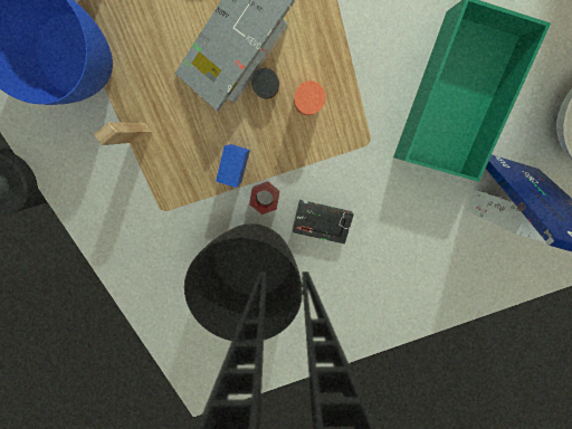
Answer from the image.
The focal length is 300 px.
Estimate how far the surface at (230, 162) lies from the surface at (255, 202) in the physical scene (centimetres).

about 6.7 cm

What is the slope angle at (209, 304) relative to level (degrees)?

about 82°

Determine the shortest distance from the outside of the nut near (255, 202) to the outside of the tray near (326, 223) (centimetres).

about 2.9 cm

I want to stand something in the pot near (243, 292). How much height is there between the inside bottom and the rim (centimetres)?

about 9.3 cm

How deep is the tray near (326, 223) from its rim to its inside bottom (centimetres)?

about 0.8 cm

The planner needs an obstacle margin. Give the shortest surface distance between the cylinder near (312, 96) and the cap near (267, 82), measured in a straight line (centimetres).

about 2.2 cm

